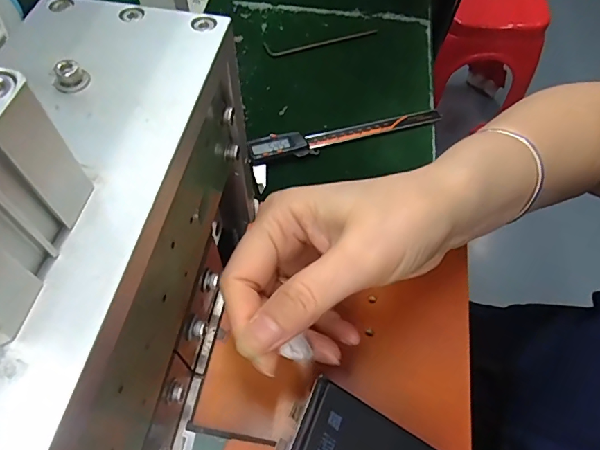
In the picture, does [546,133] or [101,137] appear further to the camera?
[546,133]

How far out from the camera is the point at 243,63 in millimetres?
537

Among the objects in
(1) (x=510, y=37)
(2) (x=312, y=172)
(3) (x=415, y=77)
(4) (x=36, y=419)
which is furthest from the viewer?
(1) (x=510, y=37)

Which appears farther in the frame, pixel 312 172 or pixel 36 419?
pixel 312 172

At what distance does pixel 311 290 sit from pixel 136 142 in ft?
0.263

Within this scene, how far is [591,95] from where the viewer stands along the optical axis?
1.021 ft

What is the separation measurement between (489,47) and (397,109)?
2.627ft

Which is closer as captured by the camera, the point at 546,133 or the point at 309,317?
the point at 309,317

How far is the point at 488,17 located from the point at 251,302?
1376 mm

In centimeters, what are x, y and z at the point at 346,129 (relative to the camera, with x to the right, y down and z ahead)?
(5.1, -10.4, 47.7)

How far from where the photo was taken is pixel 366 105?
1.657 ft

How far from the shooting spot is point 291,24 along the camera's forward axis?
57.4 centimetres

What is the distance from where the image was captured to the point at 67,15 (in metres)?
0.177

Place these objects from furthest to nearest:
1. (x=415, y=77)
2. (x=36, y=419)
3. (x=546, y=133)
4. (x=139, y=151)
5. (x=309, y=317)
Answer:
(x=415, y=77) → (x=546, y=133) → (x=309, y=317) → (x=139, y=151) → (x=36, y=419)

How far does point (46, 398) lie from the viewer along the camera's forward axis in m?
0.103

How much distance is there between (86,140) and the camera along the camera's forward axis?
0.470ft

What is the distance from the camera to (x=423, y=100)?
0.509 metres

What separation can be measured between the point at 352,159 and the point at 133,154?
33.7cm

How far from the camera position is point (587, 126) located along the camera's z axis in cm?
31.2

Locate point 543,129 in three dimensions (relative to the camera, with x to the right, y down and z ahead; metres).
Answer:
(0.172, -0.067, 0.312)

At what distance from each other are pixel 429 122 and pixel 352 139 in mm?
93

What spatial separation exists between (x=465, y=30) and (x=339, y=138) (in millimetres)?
847

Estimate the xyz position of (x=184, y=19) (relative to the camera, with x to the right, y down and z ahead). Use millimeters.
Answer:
(-46, -82, 177)
